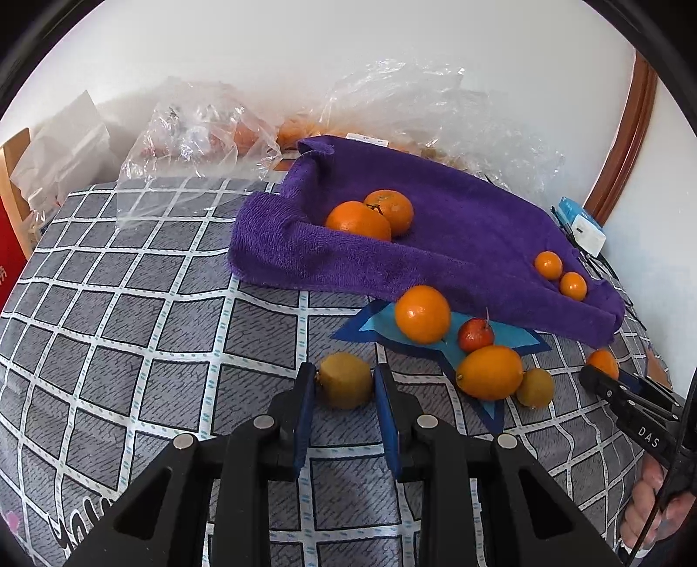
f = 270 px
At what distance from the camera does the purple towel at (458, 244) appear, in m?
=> 0.224 meters
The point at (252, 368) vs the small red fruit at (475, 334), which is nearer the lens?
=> The point at (252, 368)
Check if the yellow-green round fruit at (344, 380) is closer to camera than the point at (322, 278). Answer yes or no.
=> Yes
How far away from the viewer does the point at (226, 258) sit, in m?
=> 0.156 meters
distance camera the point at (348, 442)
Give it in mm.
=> 105 millimeters
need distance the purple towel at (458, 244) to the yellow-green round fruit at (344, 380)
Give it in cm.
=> 17.6 centimeters
